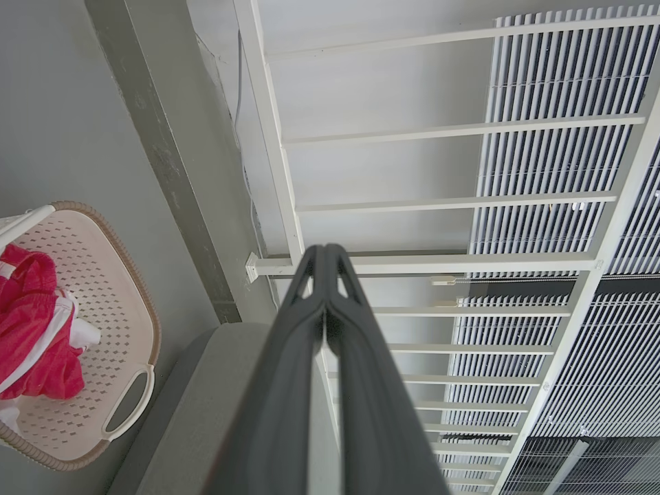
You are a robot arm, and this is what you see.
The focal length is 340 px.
**How far does the camera sit from the surface at 379,25?**
76.7 cm

**Which is the far one, the surface at 544,293 or the surface at 526,469?**
The surface at 526,469

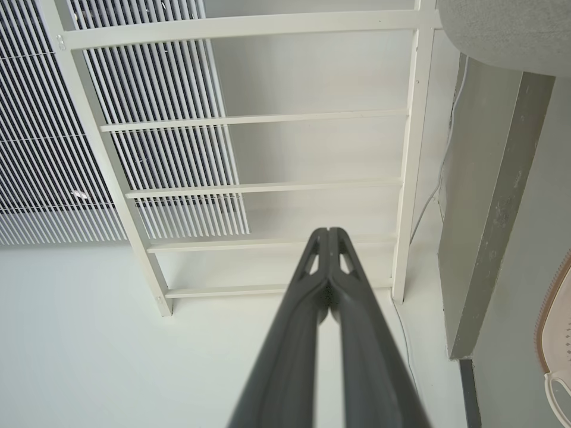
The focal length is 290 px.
**How far does the camera sit from the surface at 270,67?**
85.5 cm

**Which is the far one, the surface at 503,35 or the surface at 58,282?**
The surface at 58,282

